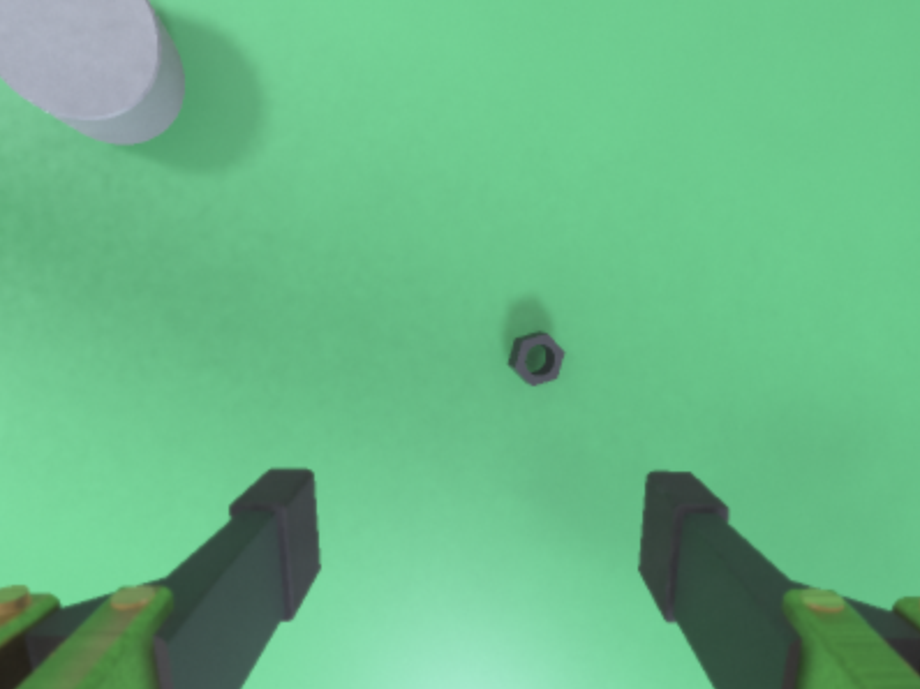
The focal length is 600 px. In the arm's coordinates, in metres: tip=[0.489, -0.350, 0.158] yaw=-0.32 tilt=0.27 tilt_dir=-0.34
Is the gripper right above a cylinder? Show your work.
Cylinder: pixel (84, 58)
Where the gripper would land: (400, 404)
Offset right in the picture ≈ -0.086 m
Offset up in the picture ≈ 0.104 m
Picture right, in the arm's axes = (cos(yaw), sin(yaw)) = (cos(-0.32), sin(-0.32)) = (0.949, -0.315)
Picture up, in the arm's axes = (-sin(yaw), cos(yaw)) = (0.315, 0.949)
Move = offset right · picture right + offset up · picture up = -0.086 · (0.949, -0.315) + 0.104 · (0.315, 0.949) = (-0.049, 0.126) m
Target = tip + move = (0.489, -0.350) + (-0.049, 0.126) = (0.440, -0.224) m
Length of the move = √((-0.049)² + 0.126²) = 0.135 m
Lined up (within 0.02 m)? 0.135 ≥ 0.02, so no
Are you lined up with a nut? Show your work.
Nut: pixel (548, 364)
Where the gripper would land: (400, 404)
Offset right in the picture ≈ 0.061 m
Offset up in the picture ≈ 0.015 m
Picture right, in the arm's axes = (cos(yaw), sin(yaw)) = (cos(-0.32), sin(-0.32)) = (0.949, -0.315)
Picture up, in the arm's axes = (-sin(yaw), cos(yaw)) = (0.315, 0.949)
Move = offset right · picture right + offset up · picture up = 0.061 · (0.949, -0.315) + 0.015 · (0.315, 0.949) = (0.063, -0.005) m
Target = tip + move = (0.489, -0.350) + (0.063, -0.005) = (0.552, -0.355) m
Length of the move = √(0.063² + (-0.005)²) = 0.063 m
Lined up (within 0.02 m)? 0.063 ≥ 0.02, so no
